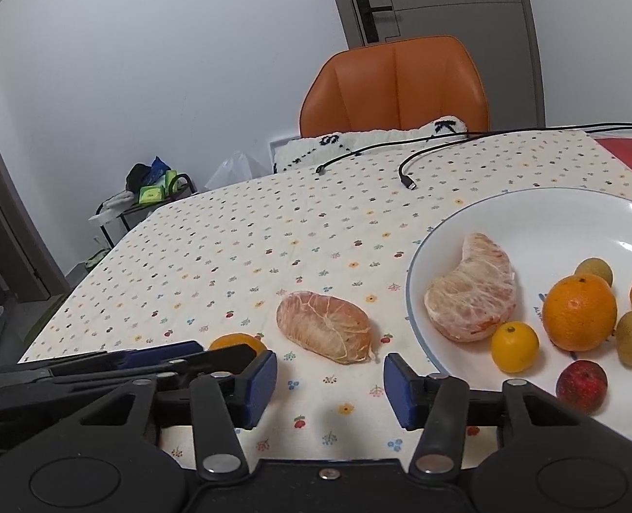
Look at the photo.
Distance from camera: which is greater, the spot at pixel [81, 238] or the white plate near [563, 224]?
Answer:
The spot at pixel [81, 238]
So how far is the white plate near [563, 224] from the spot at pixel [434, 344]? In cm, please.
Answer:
Roughly 15.4 centimeters
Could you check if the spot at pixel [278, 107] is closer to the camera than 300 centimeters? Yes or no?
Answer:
Yes
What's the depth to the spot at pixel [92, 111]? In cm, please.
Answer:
Roughly 173.8 centimeters
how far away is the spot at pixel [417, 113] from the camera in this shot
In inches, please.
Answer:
Roughly 31.4 inches
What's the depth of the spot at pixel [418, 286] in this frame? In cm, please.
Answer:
Roughly 19.1 centimeters
